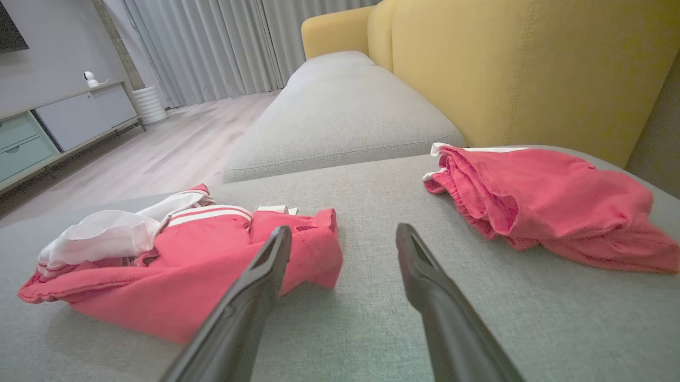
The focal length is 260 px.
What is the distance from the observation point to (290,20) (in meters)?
3.00

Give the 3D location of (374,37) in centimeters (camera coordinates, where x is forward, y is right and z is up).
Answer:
(190.1, 25.0, 129.7)

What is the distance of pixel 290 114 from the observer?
2.359 feet

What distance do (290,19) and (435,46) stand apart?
299.1cm

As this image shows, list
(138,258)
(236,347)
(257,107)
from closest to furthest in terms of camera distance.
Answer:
(236,347) → (138,258) → (257,107)

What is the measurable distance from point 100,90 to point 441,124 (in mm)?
2858

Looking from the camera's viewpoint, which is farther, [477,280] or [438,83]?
[438,83]

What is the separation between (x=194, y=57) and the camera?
10.383 ft

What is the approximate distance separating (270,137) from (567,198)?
56.5cm

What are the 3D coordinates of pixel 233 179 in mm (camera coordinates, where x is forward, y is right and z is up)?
(570, -233, 74)

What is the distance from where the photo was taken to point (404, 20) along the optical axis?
3.457 ft

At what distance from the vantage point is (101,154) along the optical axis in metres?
2.17

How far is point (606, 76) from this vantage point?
412 mm

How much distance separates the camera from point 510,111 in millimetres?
478

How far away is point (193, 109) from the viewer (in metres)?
3.18

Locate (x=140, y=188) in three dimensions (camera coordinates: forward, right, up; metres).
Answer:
(1.425, -1.108, 0.138)

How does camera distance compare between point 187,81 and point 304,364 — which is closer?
point 304,364

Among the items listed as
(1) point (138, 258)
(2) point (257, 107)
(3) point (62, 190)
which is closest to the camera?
(1) point (138, 258)

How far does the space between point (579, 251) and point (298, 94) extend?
91.9cm

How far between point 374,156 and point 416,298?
481 mm

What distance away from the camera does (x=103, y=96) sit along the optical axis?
2142mm

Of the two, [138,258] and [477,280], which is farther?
[138,258]

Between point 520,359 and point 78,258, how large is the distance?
332 millimetres
